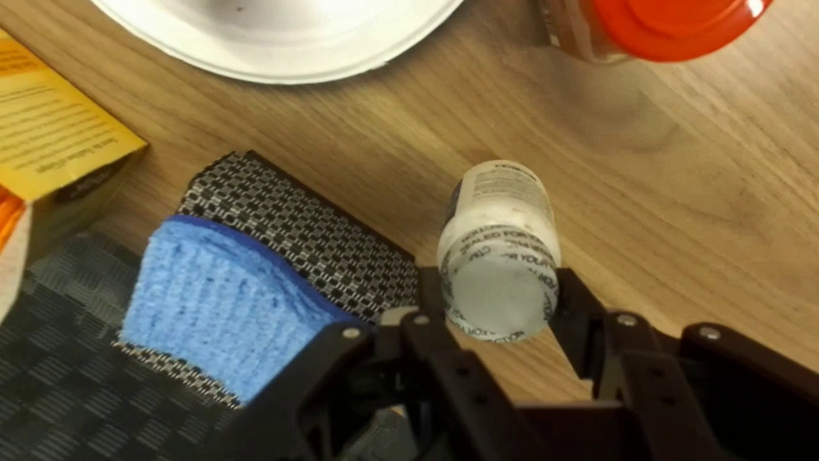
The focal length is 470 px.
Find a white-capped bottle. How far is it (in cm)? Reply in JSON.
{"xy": [499, 248], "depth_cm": 15.1}
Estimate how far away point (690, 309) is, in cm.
27.1
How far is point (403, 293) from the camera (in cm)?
22.8
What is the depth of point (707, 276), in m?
0.26
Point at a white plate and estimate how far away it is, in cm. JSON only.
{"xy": [288, 42], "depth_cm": 20.8}
